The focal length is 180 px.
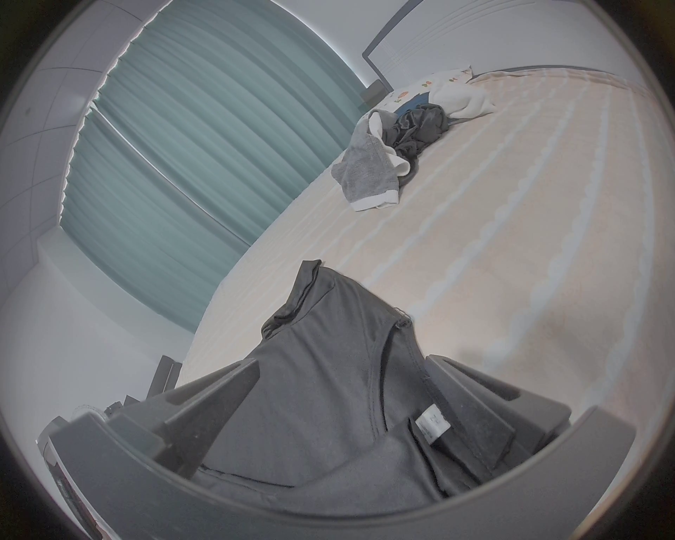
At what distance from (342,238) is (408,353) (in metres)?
0.249

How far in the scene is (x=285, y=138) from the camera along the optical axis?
1.230m

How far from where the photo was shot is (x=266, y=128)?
1.155 meters

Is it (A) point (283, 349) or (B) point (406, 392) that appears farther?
(A) point (283, 349)

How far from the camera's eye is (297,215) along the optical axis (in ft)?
2.399

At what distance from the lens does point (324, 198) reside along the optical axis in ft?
1.972

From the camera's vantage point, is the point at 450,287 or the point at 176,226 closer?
the point at 450,287

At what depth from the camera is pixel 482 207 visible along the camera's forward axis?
17.0cm

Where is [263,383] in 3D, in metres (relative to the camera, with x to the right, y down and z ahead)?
(-0.113, 0.173, 0.240)

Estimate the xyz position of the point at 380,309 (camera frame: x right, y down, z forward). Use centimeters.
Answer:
(4.4, 4.0, 18.3)

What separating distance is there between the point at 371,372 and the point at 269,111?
172.5 centimetres

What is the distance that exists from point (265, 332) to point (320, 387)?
17.9 centimetres

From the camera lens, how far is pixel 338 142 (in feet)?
4.385

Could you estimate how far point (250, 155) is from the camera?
1232 millimetres

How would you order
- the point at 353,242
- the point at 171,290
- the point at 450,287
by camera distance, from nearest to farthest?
the point at 450,287 → the point at 353,242 → the point at 171,290

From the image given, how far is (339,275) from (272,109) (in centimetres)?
159.0

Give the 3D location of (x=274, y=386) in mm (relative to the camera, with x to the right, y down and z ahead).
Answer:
(-87, 158, 217)

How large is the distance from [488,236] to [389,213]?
0.168 meters

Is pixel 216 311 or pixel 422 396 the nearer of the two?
pixel 422 396

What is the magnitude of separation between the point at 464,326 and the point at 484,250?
7.8 centimetres

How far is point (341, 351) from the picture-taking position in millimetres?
184

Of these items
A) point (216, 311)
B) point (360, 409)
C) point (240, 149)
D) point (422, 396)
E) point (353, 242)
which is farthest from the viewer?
point (240, 149)

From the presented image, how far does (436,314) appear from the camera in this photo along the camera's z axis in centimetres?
14.8
